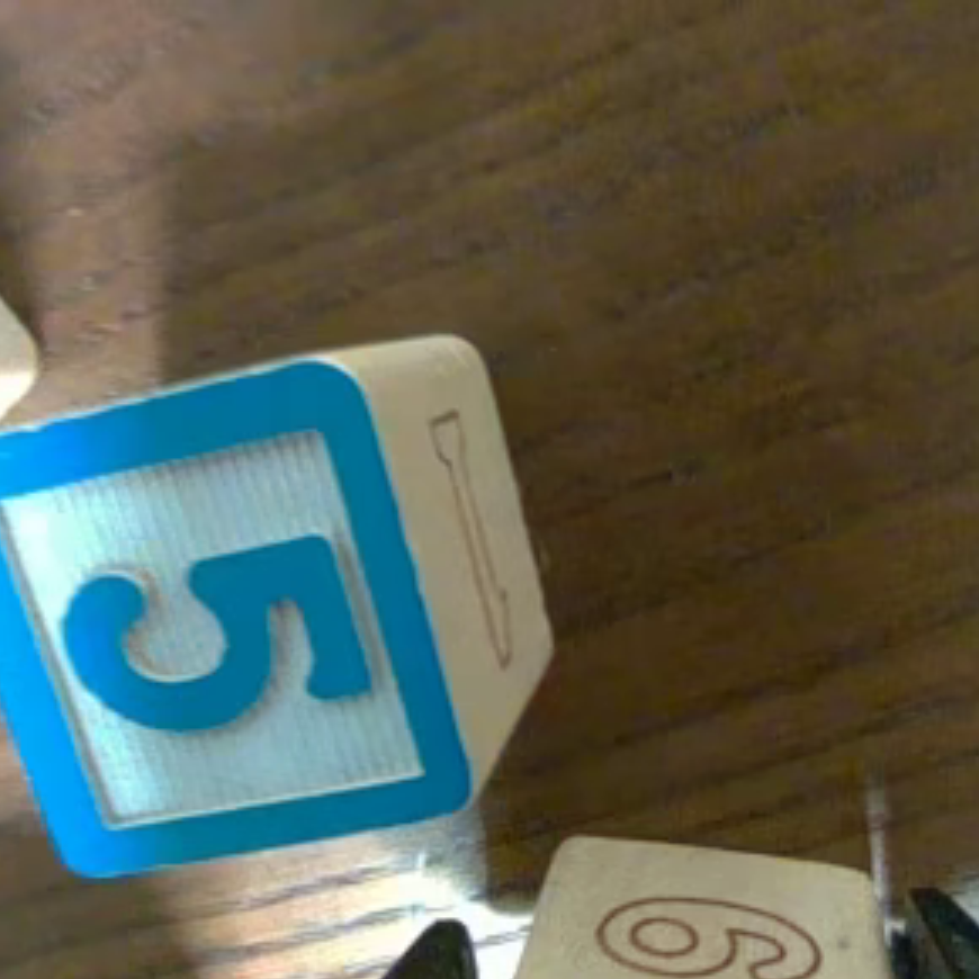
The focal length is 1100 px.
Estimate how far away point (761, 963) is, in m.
0.085
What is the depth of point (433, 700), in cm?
6.8
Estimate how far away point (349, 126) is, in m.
0.090
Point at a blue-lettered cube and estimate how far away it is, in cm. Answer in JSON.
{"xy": [237, 545], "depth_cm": 6.7}
